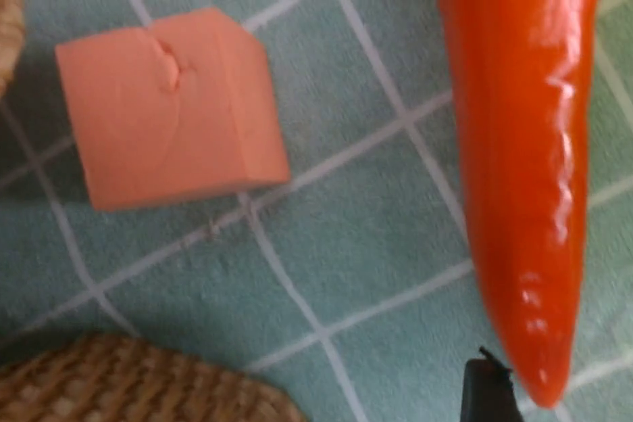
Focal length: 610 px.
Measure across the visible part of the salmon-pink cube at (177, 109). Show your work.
True size ≈ 5.2 cm
Opposite edges: (73, 132), (273, 89)
Apparent size = √((273 - 73)² + (132 - 89)²) = 205 px
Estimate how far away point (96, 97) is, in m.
0.137
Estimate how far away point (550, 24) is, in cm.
12.5
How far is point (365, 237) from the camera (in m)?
0.173
